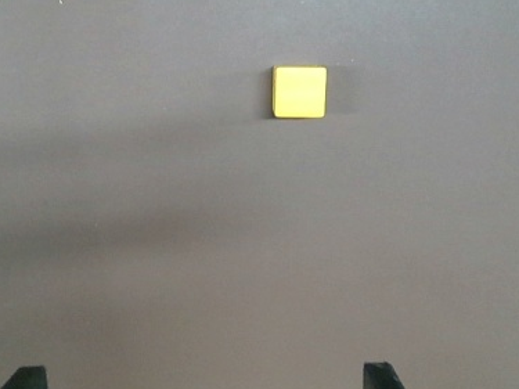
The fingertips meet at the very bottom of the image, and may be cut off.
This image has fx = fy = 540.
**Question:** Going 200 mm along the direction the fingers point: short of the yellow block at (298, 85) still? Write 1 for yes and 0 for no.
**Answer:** 1

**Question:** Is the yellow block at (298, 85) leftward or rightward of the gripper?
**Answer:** right

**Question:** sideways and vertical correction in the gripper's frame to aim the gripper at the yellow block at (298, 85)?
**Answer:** right: 71 mm, then up: 109 mm

